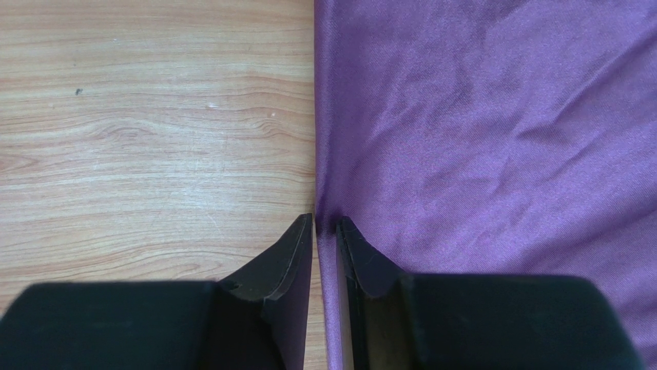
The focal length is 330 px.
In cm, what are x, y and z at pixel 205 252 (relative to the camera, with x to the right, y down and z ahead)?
(-5.8, 3.3, 16.1)

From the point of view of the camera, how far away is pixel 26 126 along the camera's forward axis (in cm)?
13.2

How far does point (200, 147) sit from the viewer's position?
0.14 m

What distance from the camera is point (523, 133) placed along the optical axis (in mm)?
143

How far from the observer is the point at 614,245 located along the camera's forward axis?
0.17 meters

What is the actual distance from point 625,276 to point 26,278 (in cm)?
30.9

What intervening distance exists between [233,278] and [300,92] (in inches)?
3.13

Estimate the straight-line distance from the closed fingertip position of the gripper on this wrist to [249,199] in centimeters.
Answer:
3.5

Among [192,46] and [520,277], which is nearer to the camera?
[520,277]

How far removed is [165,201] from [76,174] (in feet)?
0.12

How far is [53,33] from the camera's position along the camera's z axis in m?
0.12

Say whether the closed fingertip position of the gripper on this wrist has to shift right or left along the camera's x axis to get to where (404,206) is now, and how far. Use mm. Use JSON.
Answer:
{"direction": "right", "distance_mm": 38}

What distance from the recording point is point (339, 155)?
0.467ft

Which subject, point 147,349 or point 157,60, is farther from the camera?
point 157,60

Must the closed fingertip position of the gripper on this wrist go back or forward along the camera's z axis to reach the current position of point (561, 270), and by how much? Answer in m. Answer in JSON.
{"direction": "forward", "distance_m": 0.024}

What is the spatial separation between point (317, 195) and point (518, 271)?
0.12 m

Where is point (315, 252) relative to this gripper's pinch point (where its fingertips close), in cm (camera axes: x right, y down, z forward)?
(-0.4, 1.7, 1.5)

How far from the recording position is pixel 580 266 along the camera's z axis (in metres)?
0.17

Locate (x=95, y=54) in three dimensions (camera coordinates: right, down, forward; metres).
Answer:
(-0.086, -0.048, 0.123)

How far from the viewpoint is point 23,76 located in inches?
4.91

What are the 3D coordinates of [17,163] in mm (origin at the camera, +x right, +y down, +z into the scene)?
(-130, -9, 138)

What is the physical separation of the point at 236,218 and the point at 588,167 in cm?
16.4

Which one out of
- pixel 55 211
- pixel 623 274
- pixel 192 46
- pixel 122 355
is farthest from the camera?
pixel 623 274

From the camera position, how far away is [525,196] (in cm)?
15.6

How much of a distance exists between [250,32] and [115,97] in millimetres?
60

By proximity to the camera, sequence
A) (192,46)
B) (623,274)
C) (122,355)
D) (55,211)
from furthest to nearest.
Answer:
(623,274) → (55,211) → (192,46) → (122,355)

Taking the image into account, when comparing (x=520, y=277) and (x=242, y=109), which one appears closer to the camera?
(x=520, y=277)
